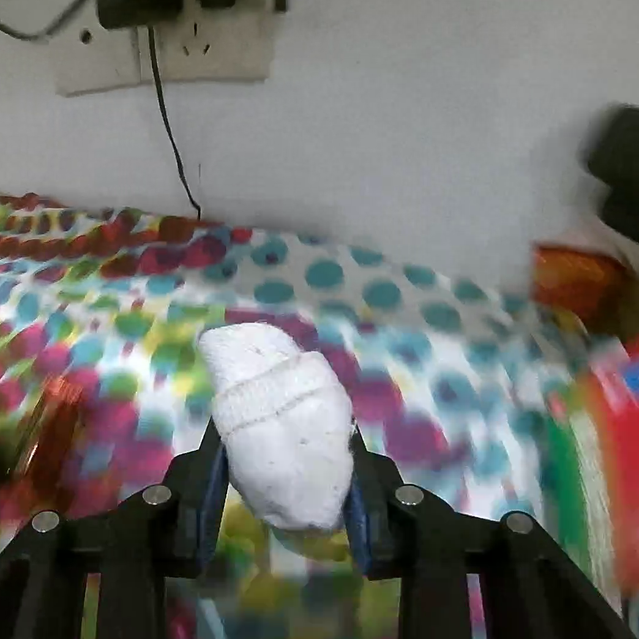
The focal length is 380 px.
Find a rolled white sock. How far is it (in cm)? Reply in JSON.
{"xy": [277, 420], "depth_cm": 9.3}
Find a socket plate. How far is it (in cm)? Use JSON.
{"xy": [186, 53], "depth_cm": 18.6}
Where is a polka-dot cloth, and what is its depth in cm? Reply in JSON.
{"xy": [345, 278], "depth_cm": 22.2}
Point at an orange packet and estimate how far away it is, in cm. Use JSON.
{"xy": [575, 278], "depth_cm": 20.9}
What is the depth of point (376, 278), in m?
0.222
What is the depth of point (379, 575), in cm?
6.5
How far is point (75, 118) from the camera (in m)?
0.237
